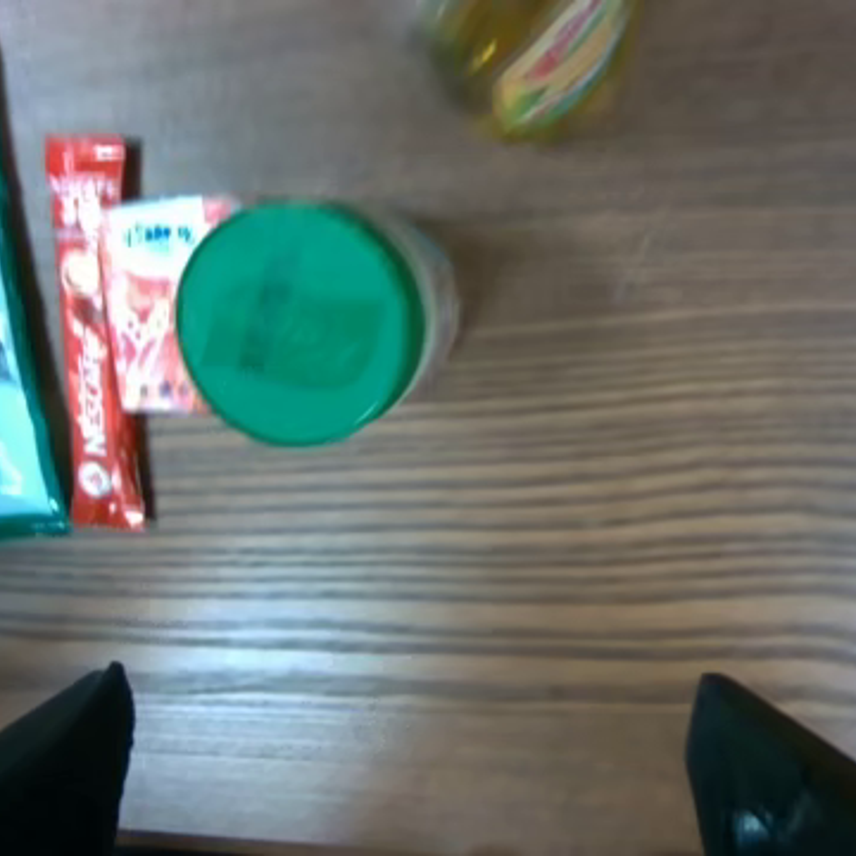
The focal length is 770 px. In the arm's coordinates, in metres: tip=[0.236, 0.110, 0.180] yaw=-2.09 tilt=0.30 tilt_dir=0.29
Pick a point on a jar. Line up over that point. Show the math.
Jar: at (317, 296)
Where the gripper would land: (530, 409)
Error right in the image ≈ -0.049 m
Error up in the image ≈ 0.044 m
Image right, in the arm's axes = (cos(yaw), sin(yaw)) = (cos(-2.09), sin(-2.09)) = (-0.496, -0.868)
Image up, in the arm's axes = (-sin(yaw), cos(yaw)) = (0.868, -0.496)
Move = error right * image right + error up * image up = -0.049 * (-0.496, -0.868) + 0.044 * (0.868, -0.496) = (0.062, 0.021) m
New position = tip + move = (0.236, 0.110) + (0.062, 0.021) = (0.298, 0.131) m
Distance to move = sqrt(0.062^2 + 0.021^2) = 0.065 m
Lined up before moving (within 0.02 m)? 0.065 >= 0.02, so no
